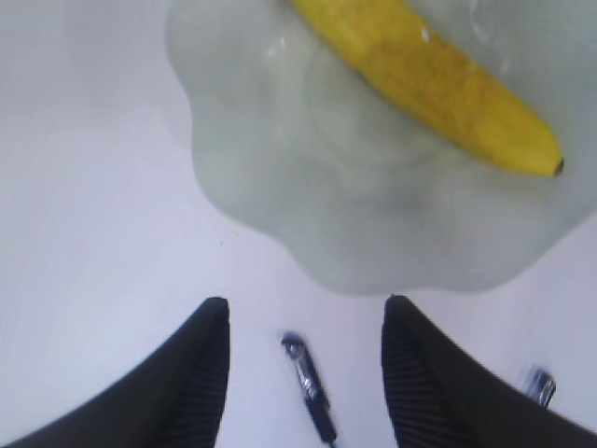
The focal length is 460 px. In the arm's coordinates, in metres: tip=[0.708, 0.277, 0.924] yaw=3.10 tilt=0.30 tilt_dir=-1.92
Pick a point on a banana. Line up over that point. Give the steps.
Banana: pixel (378, 36)
Spot straight below the gripper: (280, 243)
Gap right in the image ≈ 0.046 m
Gap up in the image ≈ 0.106 m
Image right, in the arm's axes = (cos(yaw), sin(yaw)) = (cos(3.10), sin(3.10)) = (-0.999, 0.042)
Image up, in the arm's axes = (-sin(yaw), cos(yaw)) = (-0.042, -0.999)
Move = gap right × image right + gap up × image up = 0.046 × (-0.999, 0.042) + 0.106 × (-0.042, -0.999) = (-0.050, -0.104) m
Target = tip + move = (0.708, 0.277) + (-0.050, -0.104) = (0.658, 0.173) m
Distance to move = √((-0.050)² + (-0.104)²) = 0.115 m
Lined up before moving (within 0.02 m)? 0.115 ≥ 0.02, so no
